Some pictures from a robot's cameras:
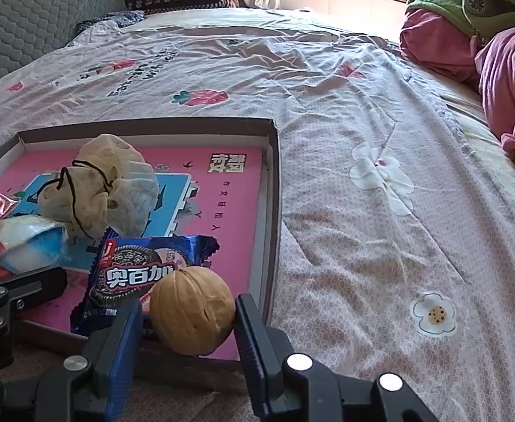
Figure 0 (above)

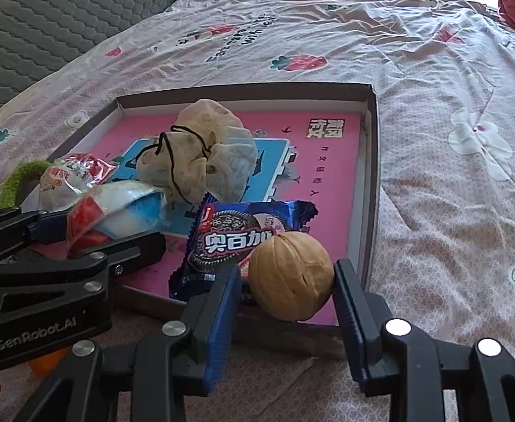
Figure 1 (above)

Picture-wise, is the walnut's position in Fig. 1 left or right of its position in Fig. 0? right
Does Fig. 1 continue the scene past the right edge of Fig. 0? no
